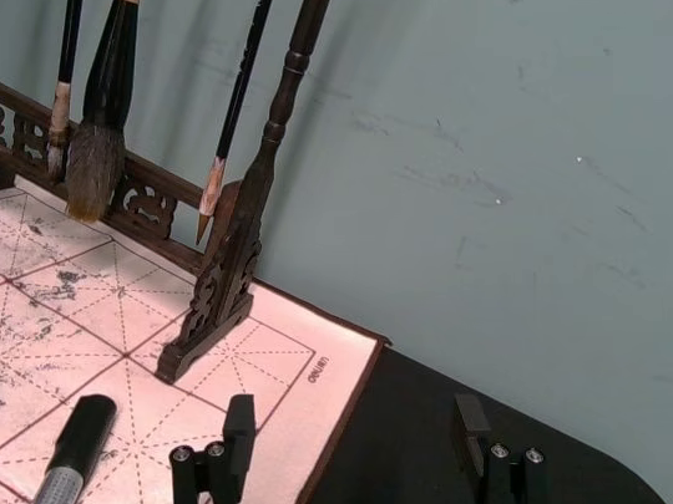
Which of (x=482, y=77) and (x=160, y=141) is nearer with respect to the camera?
(x=482, y=77)

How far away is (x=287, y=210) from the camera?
1.382 ft

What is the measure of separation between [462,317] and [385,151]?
153mm

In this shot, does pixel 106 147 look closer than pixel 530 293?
Yes

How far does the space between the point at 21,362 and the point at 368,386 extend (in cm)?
22.7

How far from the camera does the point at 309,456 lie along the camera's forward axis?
0.966ft

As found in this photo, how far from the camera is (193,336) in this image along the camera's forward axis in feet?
1.03

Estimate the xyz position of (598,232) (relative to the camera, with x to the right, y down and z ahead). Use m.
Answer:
(0.195, -0.015, 0.363)

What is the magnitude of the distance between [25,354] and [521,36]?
1.244 feet

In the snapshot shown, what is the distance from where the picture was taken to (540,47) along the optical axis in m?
0.34

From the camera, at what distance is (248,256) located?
0.33 metres

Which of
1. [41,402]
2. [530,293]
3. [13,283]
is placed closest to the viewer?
[41,402]

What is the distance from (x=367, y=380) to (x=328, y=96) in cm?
22.2

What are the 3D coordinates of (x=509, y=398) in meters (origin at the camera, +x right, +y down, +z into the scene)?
(0.148, 0.127, 0.418)

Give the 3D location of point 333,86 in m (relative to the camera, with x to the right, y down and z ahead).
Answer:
(-0.002, -0.129, 0.381)

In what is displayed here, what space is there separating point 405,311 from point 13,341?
0.29 metres

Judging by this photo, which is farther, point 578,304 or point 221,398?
point 578,304

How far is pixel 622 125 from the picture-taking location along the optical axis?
33.7 centimetres

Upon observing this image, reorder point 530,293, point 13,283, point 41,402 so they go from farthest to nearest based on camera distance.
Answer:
point 530,293, point 13,283, point 41,402

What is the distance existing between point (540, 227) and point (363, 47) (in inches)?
7.51

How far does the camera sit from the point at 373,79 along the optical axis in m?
0.37

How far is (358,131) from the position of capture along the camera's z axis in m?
0.39

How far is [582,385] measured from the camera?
0.40 m
